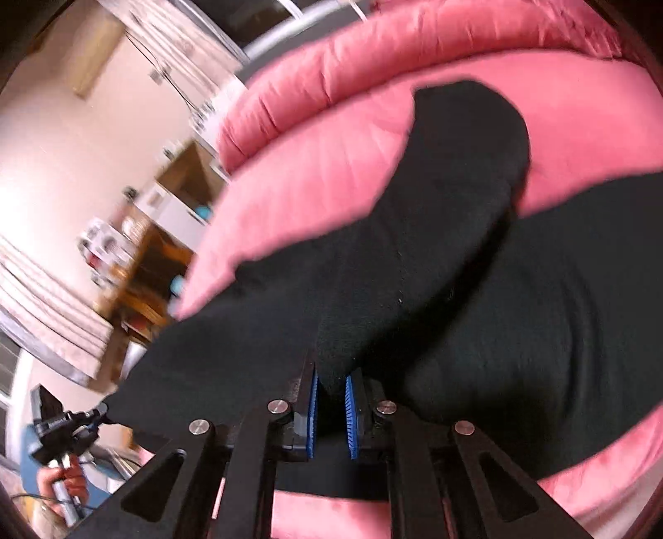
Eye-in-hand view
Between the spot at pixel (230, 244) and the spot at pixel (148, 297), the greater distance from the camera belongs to the spot at pixel (148, 297).
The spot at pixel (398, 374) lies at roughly 15.0 cm from the camera.
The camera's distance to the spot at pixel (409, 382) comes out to 14.7 cm.
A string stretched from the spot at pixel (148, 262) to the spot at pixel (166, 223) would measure 28.9 cm.
